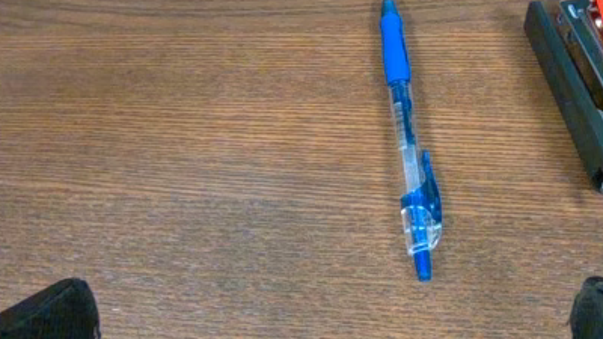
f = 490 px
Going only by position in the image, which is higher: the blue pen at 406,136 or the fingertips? the blue pen at 406,136
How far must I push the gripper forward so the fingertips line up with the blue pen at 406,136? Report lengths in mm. 118 millimeters
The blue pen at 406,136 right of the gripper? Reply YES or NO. YES
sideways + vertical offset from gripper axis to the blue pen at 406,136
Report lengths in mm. 29 millimeters right and 24 millimeters down
